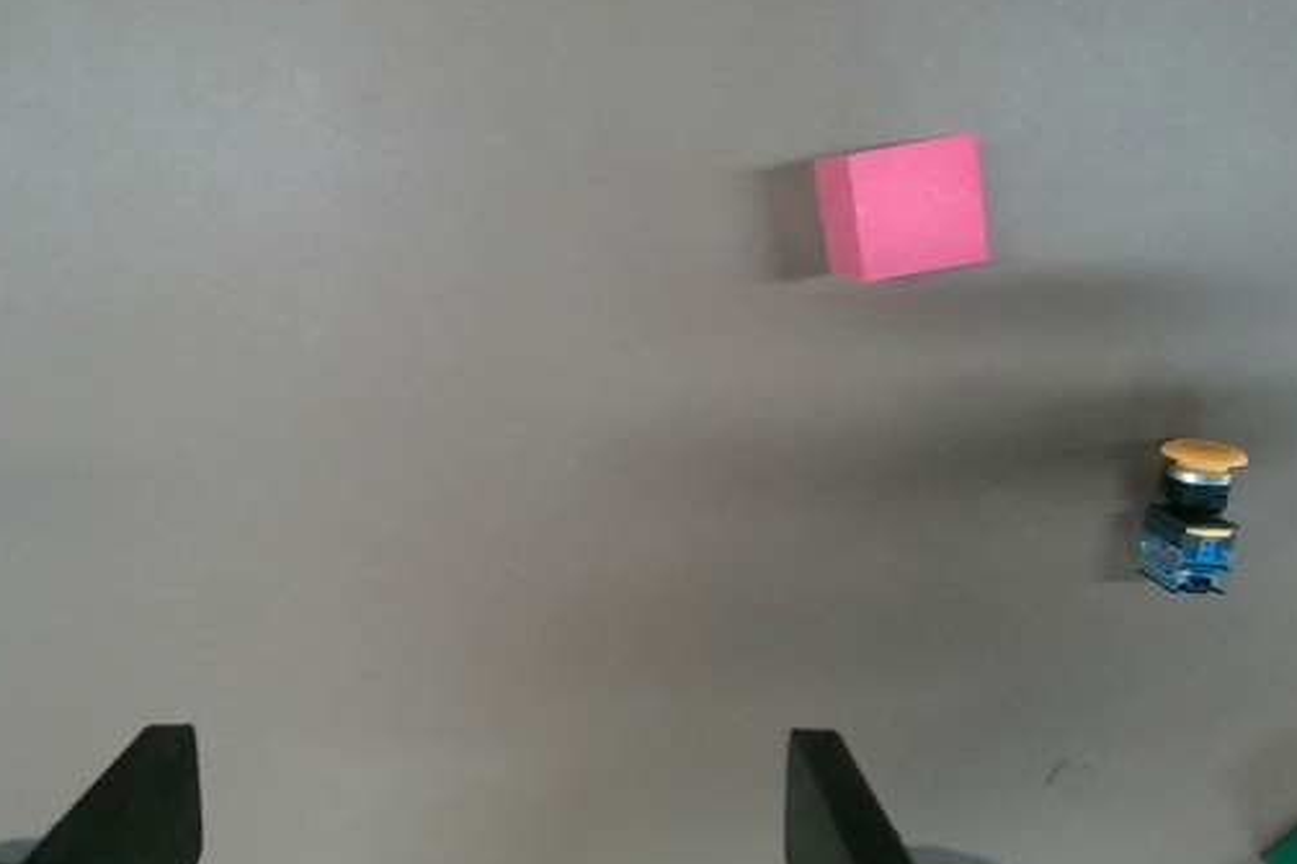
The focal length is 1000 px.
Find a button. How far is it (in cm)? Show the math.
Location: (1192, 517)
Edges: (1180, 591), (1200, 440)
Apparent size = √((1200 − 1180)² + (591 − 440)²) = 152 px
Physical size ≈ 8.0 cm
Depth = focal length × physical size ÷ apparent size = 1000 × 8.0 ÷ 152 = 52.6 cm
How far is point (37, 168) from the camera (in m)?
0.509
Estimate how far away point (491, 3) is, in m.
0.493
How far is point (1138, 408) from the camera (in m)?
0.541
